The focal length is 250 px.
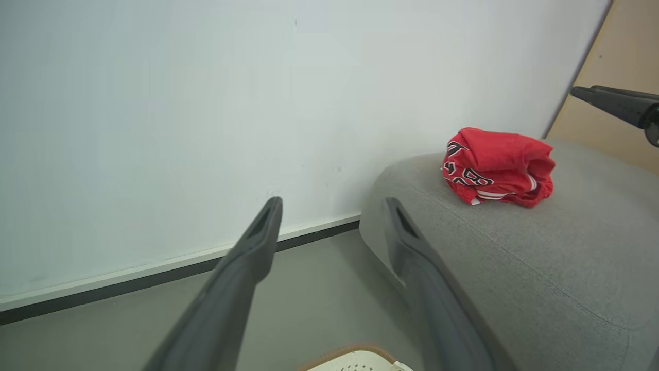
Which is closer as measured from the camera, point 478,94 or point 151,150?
point 151,150

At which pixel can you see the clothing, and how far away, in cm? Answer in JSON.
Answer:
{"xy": [497, 164], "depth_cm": 41.3}

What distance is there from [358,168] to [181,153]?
1.495 feet

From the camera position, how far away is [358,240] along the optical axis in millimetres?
829

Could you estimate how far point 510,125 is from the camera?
1041 mm

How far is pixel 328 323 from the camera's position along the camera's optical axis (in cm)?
58.5

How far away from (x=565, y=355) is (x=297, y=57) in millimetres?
672

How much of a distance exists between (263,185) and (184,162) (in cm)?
18.2

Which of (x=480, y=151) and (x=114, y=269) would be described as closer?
(x=480, y=151)

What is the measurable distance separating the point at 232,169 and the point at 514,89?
1039 millimetres

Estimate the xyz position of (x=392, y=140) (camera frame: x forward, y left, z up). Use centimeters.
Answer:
(75.5, -18.7, 17.3)

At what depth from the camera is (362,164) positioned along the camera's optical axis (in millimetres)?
747

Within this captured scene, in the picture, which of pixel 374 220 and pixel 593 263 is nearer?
pixel 593 263

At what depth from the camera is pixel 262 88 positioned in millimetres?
503

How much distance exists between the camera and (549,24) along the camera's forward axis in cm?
81.5

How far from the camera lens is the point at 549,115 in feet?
3.84

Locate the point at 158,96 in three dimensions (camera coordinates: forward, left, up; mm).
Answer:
(426, 302, 177)

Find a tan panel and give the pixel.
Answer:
[628, 67]

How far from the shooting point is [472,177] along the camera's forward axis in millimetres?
454
